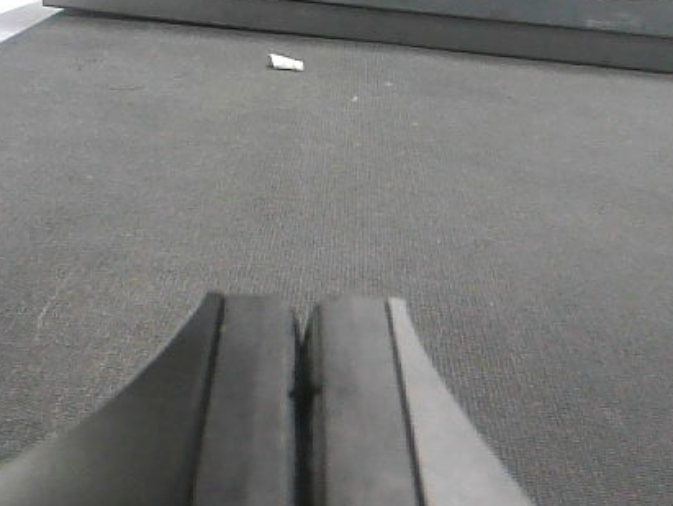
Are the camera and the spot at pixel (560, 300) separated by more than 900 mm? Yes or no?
no
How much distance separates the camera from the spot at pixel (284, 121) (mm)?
Its depth is about 640 mm.
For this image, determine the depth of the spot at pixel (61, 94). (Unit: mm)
The spot at pixel (61, 94) sits about 654 mm away.
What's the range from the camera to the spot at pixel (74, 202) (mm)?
I'd estimate 475 mm.
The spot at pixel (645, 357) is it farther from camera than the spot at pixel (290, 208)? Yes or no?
no
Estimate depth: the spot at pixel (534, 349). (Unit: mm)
The camera is 390 mm from the spot at pixel (534, 349).
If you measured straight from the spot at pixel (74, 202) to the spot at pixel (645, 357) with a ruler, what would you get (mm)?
The distance is about 319 mm.
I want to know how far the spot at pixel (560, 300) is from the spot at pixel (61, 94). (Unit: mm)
The distance is about 437 mm.
